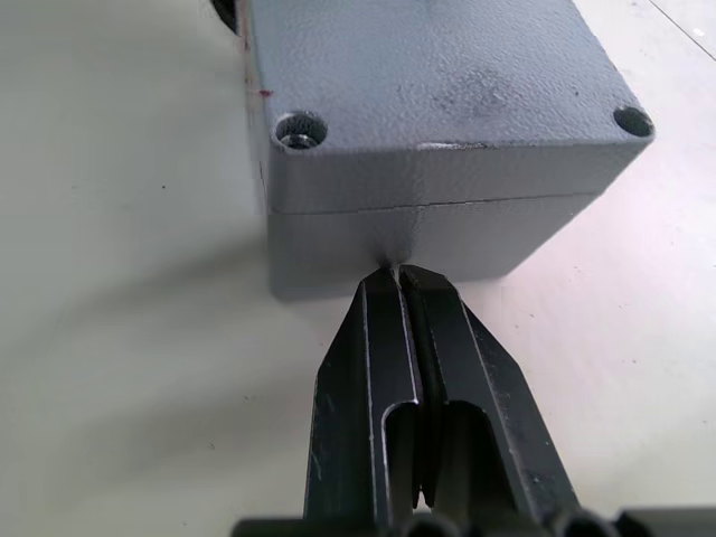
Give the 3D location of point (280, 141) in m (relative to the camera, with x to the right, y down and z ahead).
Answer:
(-0.012, -0.019, 0.066)

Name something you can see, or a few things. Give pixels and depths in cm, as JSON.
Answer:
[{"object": "lid", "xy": [431, 79], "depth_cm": 7.4}]

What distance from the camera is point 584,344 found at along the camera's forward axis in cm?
12.0

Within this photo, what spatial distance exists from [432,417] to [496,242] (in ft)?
0.166

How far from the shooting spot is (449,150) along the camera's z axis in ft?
0.225

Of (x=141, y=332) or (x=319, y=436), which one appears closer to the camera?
(x=319, y=436)

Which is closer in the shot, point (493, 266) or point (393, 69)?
point (393, 69)

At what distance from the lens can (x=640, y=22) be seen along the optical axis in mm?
211

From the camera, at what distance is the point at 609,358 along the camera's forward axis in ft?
0.392

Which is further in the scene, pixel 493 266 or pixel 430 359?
pixel 493 266

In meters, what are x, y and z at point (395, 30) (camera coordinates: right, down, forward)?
(0.007, -0.042, 0.079)

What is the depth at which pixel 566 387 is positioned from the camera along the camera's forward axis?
0.113 m

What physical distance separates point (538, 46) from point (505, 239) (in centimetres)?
4.0

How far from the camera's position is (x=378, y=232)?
8.6 centimetres

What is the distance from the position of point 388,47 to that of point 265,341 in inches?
2.69

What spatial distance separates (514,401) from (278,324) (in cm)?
6.1

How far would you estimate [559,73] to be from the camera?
0.263ft

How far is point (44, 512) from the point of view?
0.274 ft
